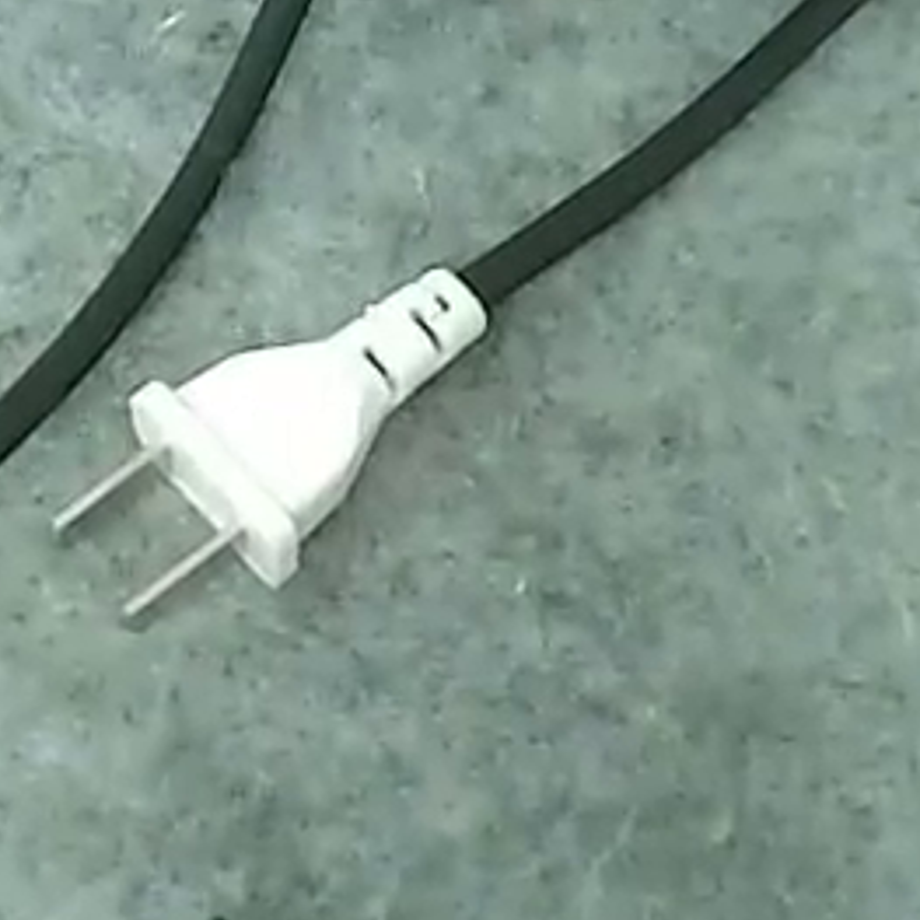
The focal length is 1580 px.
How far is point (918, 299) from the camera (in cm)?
19.0
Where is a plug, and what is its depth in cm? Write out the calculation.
Pixel: (264, 442)
Edges: (199, 376), (347, 493)
Size in the image = sqrt((347 - 199)^2 + (493 - 376)^2) = 189 px
Real size ≈ 2.0 cm
Depth = focal length * real size / size in the image = 1580 * 2.0 / 189 = 16.7 cm
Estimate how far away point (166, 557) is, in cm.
17.5
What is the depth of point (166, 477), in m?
0.177
